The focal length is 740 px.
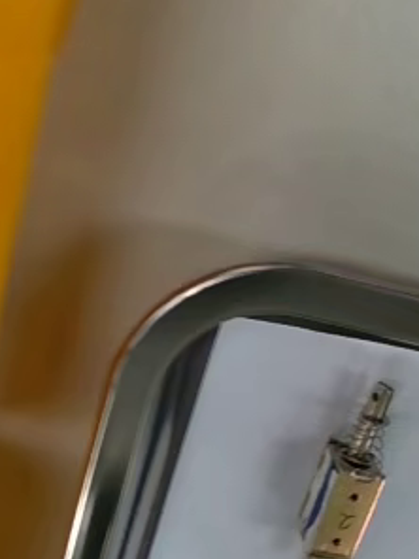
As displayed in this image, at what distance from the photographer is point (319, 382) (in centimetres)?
20.7

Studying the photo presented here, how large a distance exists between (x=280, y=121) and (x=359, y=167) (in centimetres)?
2.4

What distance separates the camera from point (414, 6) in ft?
0.571

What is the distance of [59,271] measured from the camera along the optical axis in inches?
7.53

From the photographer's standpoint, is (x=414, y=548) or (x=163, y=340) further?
(x=414, y=548)

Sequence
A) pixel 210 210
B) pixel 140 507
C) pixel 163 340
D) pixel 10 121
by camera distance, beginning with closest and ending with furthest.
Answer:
1. pixel 10 121
2. pixel 163 340
3. pixel 210 210
4. pixel 140 507

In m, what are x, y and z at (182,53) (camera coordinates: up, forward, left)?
(0.054, 0.174, 0.006)

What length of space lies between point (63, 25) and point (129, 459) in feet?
0.351

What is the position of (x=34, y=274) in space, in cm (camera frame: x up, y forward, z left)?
(0.1, 19.1, 4.5)

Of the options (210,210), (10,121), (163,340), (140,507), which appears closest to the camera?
(10,121)

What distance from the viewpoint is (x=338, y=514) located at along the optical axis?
206 mm

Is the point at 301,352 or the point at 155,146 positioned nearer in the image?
the point at 155,146

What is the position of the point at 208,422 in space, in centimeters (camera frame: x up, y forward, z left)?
(-4.0, 20.8, 0.0)

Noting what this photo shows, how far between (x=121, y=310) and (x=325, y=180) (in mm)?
63

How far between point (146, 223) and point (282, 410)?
0.066 meters

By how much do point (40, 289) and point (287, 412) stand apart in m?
0.076

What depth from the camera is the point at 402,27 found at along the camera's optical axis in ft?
0.577

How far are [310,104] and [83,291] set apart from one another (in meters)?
0.075

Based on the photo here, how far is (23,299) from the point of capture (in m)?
0.193

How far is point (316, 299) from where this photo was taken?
0.168 metres

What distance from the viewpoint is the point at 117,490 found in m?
0.182

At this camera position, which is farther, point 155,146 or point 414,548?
point 414,548

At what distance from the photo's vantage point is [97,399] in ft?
0.674
